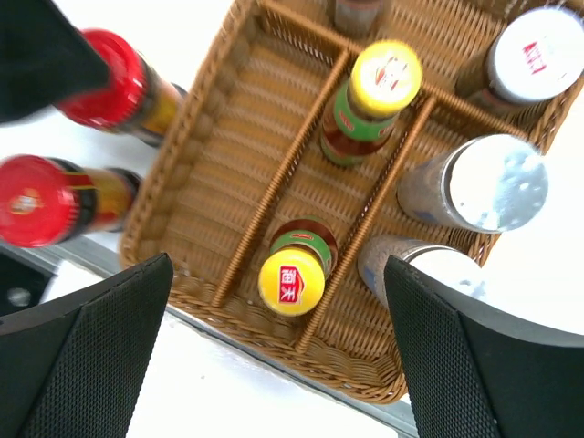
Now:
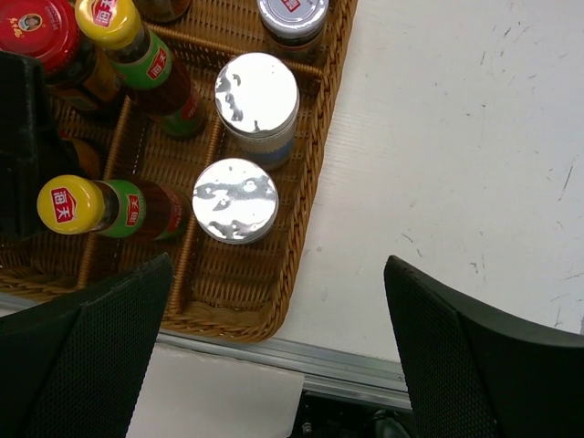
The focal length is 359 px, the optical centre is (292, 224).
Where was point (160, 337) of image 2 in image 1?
[265, 357]
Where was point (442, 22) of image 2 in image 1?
out of view
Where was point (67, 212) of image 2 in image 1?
[292, 293]
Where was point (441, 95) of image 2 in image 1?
out of view
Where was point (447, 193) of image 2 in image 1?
out of view
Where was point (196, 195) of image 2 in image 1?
hidden
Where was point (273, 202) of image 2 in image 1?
hidden
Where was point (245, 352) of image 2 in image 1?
[345, 395]
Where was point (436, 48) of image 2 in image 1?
out of view
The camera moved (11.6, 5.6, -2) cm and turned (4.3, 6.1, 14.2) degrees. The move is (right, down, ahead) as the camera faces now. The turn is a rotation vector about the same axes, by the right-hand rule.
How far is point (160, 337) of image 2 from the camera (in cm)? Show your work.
In image 1: (265, 357)
Lens distortion: small
Corrected for the turn = (265, 357) rotated by (-4.3, -6.1, -14.2) degrees = (264, 397)
Disparity in x = 264 - 160 = 104 px
Pixels from centre = 264 - 292 = -28 px
Depth = (focal length · move right - pixels from centre · move ahead) / disparity = (359 · 11.6 - (-28) · (-2)) / 104 = (4164.4 - 56) / 104 = 4108.4 / 104 = 39.5 cm
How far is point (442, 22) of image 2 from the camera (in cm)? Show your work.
In image 1: out of view, so can't triangulate
Estimated depth ≈ 41.3 cm
